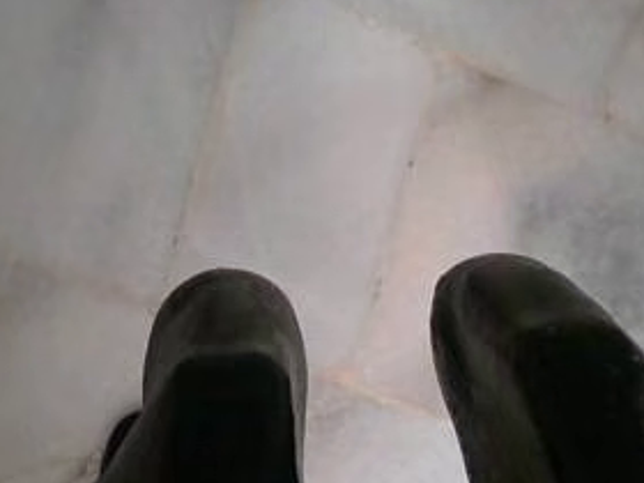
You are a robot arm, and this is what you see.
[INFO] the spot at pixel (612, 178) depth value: 700 millimetres
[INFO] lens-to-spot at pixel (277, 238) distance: 662 millimetres
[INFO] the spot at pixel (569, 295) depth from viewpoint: 86 millimetres
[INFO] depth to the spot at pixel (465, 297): 92 millimetres
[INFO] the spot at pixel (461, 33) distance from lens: 693 millimetres
